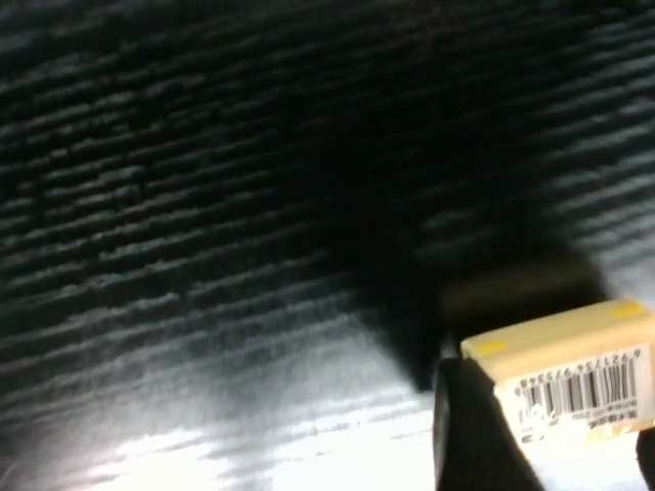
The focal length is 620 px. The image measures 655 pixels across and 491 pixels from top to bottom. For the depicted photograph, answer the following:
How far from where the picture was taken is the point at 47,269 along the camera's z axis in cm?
10.3

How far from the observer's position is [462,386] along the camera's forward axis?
0.099m

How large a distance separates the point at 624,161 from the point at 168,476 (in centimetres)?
10.0

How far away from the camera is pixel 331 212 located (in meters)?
0.104

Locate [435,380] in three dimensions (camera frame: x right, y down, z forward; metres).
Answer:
(0.020, 0.022, 0.113)

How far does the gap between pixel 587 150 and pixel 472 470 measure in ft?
0.192

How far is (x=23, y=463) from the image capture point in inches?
4.50

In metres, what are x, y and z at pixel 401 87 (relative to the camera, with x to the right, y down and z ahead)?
(0.012, -0.027, 0.099)

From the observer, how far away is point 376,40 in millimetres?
97

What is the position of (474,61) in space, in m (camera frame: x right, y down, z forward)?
(0.024, -0.031, 0.099)

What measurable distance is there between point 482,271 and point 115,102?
67mm

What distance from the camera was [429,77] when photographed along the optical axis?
0.325 feet

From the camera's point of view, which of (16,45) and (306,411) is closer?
(16,45)

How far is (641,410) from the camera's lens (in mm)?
102

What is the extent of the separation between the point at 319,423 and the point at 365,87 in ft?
0.202

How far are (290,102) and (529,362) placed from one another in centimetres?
5.6

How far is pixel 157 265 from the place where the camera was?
0.104 m

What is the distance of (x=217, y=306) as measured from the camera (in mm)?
108

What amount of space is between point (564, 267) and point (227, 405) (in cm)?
6.6
